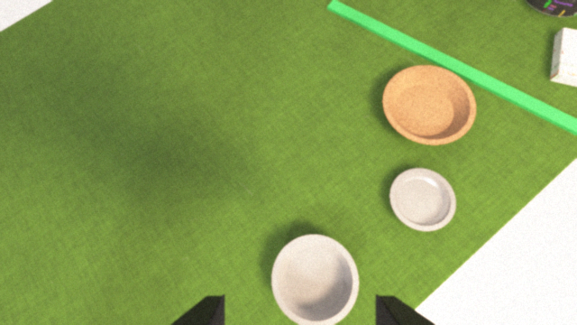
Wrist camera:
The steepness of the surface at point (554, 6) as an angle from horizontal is 90 degrees.
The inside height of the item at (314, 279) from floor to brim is 2 centimetres.
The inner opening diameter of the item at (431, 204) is 5 centimetres.
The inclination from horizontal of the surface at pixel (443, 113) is 0 degrees.
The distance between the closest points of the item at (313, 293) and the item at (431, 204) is 6 centimetres.
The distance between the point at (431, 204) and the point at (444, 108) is 10 centimetres.
